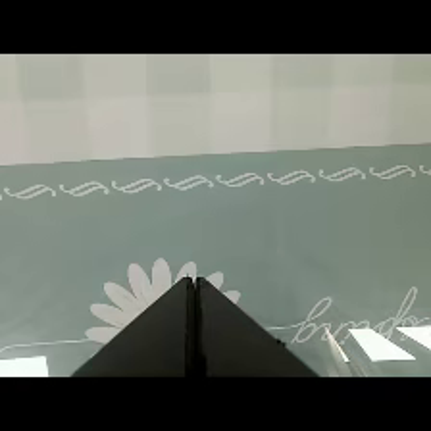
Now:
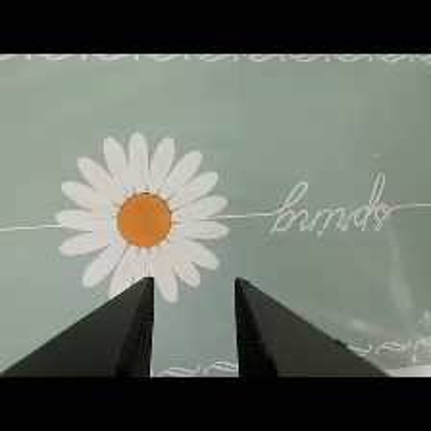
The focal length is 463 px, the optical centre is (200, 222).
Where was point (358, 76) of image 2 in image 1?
[398, 191]
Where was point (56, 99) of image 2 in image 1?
[82, 230]
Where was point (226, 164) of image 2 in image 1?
[248, 283]
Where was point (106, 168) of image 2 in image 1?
[131, 290]
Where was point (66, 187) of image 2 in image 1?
[94, 308]
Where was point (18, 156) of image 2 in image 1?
[49, 282]
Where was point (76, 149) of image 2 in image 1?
[101, 274]
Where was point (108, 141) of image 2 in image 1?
[132, 267]
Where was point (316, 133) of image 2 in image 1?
[345, 251]
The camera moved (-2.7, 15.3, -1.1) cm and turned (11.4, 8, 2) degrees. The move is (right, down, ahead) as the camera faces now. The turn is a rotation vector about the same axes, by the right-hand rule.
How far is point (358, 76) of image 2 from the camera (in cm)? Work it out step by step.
Match in image 1: (398, 191)
Lens distortion: small
Without the rotation = (398, 191) rotated by (-11.4, -8, -2) degrees = (326, 277)
Shift in y = 277 − 76 = 201 px
Pixels from centre = 277 − 222 = 55 px
Depth = (focal length × move down − pixels from centre × move ahead) / shift = (463 × 15.3 − 55 × (-1.1)) / 201 = (7083.9 − (-60.5)) / 201 = 7144.4 / 201 = 35.5 cm
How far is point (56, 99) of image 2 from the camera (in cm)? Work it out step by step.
Match in image 1: (82, 230)
Lens distortion: small
Without the rotation = (82, 230) rotated by (-11.4, -8, -2) degrees = (8, 332)
Shift in y = 332 − 99 = 233 px
Pixels from centre = 332 − 222 = 110 px
Depth = (focal length × move down − pixels from centre × move ahead) / shift = (463 × 15.3 − 110 × (-1.1)) / 233 = (7083.9 − (-121)) / 233 = 7204.9 / 233 = 30.9 cm
